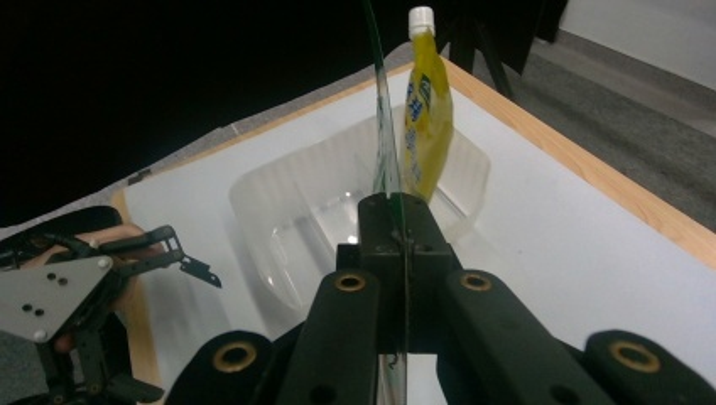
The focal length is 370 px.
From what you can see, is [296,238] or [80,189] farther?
[80,189]

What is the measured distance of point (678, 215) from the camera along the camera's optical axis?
16.13 inches

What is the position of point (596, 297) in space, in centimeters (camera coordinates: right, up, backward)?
(22.6, -9.1, -34.4)

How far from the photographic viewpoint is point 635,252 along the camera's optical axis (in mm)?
368

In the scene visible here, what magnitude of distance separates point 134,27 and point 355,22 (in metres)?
0.73

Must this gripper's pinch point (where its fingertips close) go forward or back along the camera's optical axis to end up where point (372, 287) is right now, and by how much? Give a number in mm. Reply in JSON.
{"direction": "back", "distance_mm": 42}

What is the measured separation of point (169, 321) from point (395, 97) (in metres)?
0.43

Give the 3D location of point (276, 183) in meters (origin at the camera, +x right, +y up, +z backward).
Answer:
(-0.087, 0.020, -0.396)

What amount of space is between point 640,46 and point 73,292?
1.90m

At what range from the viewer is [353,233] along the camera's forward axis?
422mm

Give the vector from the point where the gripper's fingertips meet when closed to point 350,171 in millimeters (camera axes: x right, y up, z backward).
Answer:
(-17, 43, -324)

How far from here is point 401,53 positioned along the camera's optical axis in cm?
172.2

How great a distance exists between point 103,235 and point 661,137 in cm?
167.2

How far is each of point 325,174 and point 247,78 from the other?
104.8cm

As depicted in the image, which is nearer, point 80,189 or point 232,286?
point 232,286

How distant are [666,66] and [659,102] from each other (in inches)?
5.18

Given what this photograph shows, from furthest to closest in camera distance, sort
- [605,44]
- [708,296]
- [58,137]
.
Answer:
[605,44] > [58,137] > [708,296]

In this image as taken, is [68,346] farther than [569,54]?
No

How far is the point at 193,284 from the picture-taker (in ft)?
1.33

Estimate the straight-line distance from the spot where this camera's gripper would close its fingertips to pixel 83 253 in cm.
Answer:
27.9

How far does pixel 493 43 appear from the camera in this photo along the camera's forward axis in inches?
56.43

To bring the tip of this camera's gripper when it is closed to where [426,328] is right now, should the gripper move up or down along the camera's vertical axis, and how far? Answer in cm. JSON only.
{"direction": "down", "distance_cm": 2.1}

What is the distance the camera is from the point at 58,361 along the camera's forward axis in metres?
0.27

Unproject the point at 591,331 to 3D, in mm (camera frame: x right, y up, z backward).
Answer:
(210, -116, -327)

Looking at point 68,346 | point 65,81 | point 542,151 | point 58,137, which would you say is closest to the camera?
point 68,346

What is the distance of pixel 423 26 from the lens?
0.966 ft

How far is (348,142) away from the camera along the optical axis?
409 mm
